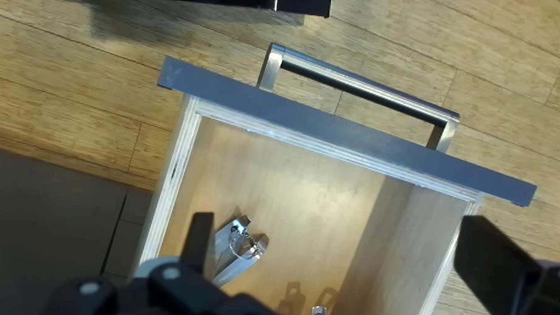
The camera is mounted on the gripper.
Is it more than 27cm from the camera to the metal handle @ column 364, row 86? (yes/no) Yes.
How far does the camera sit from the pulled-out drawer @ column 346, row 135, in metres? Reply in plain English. Measured from the camera, the pulled-out drawer @ column 346, row 135 is 0.332m away.
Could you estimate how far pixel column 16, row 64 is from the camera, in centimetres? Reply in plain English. Measured from the camera, pixel column 16, row 64 is 102.1cm away.
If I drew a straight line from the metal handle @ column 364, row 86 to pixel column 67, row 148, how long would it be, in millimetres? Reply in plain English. The actual distance between the metal handle @ column 364, row 86 and pixel column 67, row 148 is close to 931mm.
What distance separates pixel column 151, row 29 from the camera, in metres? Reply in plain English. Along the camera's viewing axis, pixel column 151, row 29 is 1.081m out.
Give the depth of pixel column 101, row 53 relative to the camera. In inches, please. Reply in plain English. Pixel column 101, row 53 appears at a camera distance of 41.8in.
